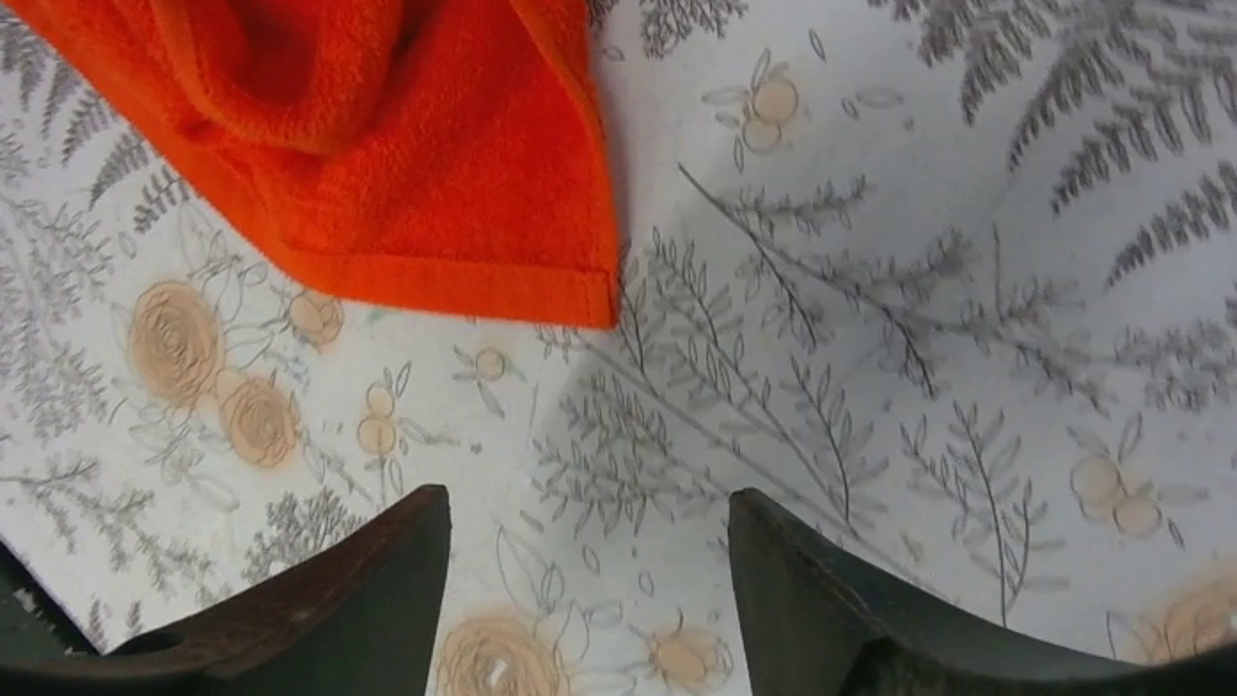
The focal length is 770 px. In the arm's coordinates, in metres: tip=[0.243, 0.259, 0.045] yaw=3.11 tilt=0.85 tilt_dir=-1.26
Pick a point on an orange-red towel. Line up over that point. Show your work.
Orange-red towel: pixel (366, 109)
Where the gripper would land: (650, 466)
Offset right in the picture ≈ -0.053 m
Offset up in the picture ≈ 0.080 m
Picture right, in the arm's axes = (cos(yaw), sin(yaw)) = (cos(3.11), sin(3.11)) = (-1.000, 0.032)
Picture up, in the arm's axes = (-sin(yaw), cos(yaw)) = (-0.032, -1.000)
Move = offset right × picture right + offset up × picture up = -0.053 × (-1.000, 0.032) + 0.080 × (-0.032, -1.000) = (0.050, -0.082) m
Target = tip + move = (0.243, 0.259) + (0.050, -0.082) = (0.293, 0.177) m
Length of the move = √(0.050² + (-0.082)²) = 0.096 m
Lined up before the move (within 0.02 m)? 0.096 ≥ 0.02, so no
